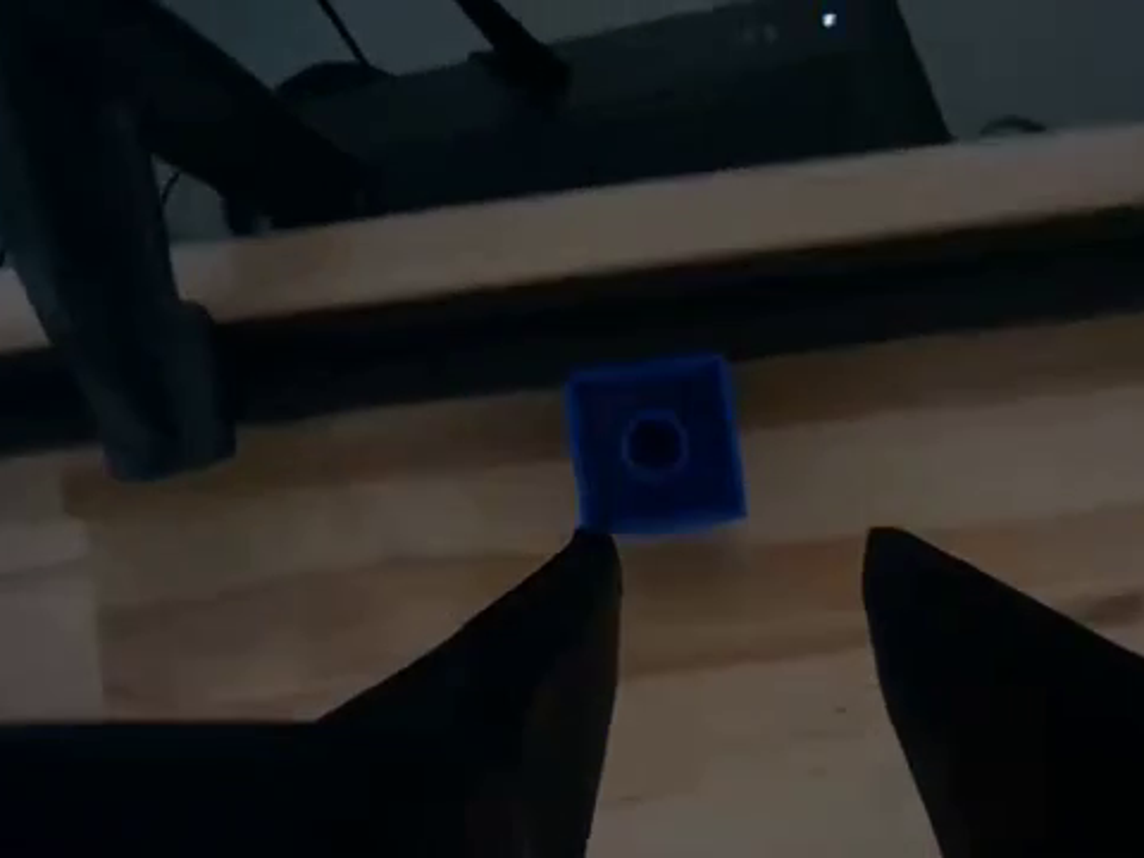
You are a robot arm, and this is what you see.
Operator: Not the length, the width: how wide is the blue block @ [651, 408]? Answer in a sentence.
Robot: The blue block @ [651, 408] is approximately 3.2cm in width.
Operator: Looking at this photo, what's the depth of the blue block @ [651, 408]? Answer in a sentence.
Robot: From the lens, the blue block @ [651, 408] is about 14.9cm away.
